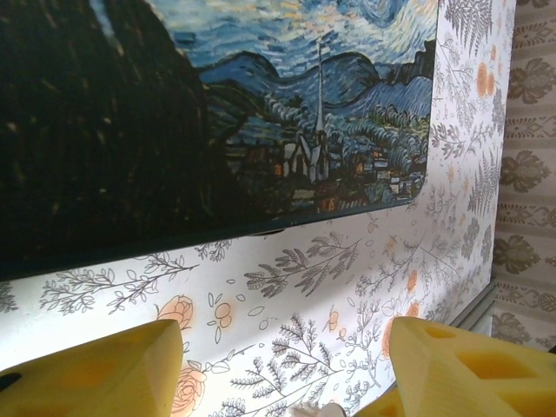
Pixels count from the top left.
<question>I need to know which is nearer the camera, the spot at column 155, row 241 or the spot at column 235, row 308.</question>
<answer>The spot at column 155, row 241.</answer>
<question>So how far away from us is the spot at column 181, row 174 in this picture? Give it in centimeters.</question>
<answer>6.2 cm.</answer>
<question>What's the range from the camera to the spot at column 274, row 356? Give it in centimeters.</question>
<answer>19.9 cm.</answer>
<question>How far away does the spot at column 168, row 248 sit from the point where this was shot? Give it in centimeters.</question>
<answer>6.3 cm.</answer>
